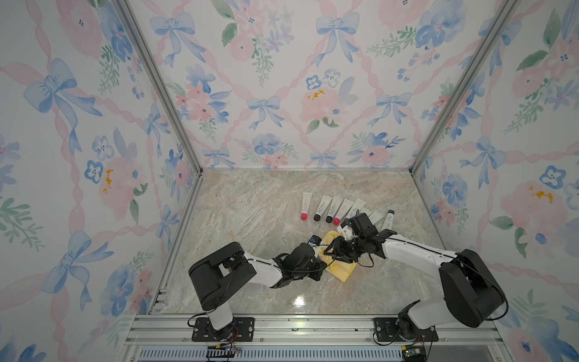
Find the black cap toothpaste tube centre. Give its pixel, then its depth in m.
(336, 201), 1.085 m
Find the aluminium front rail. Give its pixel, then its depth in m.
(355, 333), 0.772 m
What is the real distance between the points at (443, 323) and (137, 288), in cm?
94.6
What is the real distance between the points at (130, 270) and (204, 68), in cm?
77.2
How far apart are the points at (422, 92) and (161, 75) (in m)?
1.053
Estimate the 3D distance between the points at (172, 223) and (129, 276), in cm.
30.8
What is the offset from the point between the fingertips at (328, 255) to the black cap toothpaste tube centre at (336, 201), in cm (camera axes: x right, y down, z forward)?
7.3, -19.6, 21.7
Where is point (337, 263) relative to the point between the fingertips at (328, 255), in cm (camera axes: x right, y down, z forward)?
3.5, 3.4, 0.0
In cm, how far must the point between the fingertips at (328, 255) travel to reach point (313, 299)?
16.8
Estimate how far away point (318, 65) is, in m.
0.862
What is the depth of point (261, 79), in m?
0.900
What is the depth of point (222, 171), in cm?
122.7
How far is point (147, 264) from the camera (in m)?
0.831
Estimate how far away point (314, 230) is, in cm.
100.0
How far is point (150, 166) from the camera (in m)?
0.861
